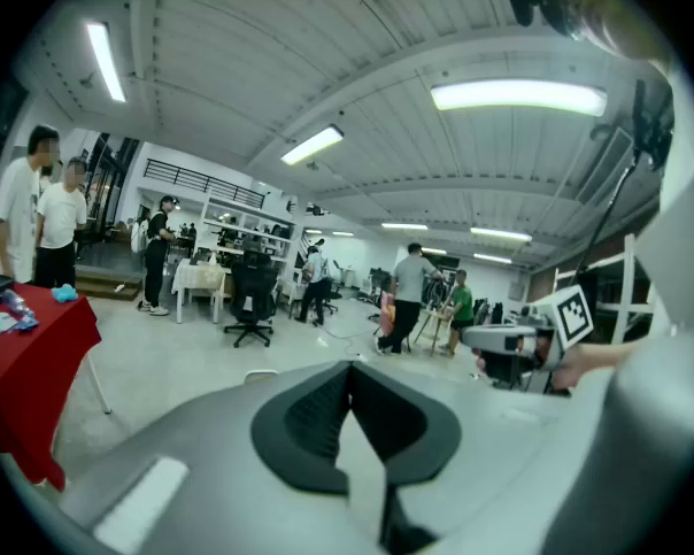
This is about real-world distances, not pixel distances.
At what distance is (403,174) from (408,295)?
6.650ft

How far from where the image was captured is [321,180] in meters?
3.566

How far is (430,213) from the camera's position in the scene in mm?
3906

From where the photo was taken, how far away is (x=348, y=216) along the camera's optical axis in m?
5.239

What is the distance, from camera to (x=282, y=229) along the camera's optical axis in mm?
3548

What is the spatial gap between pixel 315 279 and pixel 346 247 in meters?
3.605

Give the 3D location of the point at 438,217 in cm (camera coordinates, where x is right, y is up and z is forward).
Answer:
(234.2, 153.6, 401.7)

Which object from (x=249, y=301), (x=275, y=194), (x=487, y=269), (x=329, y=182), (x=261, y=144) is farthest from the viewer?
(x=275, y=194)

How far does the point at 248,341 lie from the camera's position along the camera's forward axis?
192.8 cm

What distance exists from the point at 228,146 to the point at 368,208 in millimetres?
3700

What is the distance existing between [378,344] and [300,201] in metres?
3.667

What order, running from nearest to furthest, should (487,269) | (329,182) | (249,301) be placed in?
(249,301) → (329,182) → (487,269)

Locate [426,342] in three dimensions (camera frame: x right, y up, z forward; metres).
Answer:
(1.688, -1.386, 3.341)

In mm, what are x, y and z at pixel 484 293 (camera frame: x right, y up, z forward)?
(4693, -548, 5008)

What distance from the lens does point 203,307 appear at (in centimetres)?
235.8

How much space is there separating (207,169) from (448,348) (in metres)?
10.563

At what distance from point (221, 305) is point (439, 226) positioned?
5072 millimetres

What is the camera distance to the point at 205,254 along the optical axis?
2.610 meters

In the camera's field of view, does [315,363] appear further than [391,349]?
No

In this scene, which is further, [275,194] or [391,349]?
[275,194]

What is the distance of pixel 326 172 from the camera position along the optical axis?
3.151 metres

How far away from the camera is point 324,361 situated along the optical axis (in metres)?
2.010

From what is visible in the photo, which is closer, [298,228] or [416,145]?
[416,145]
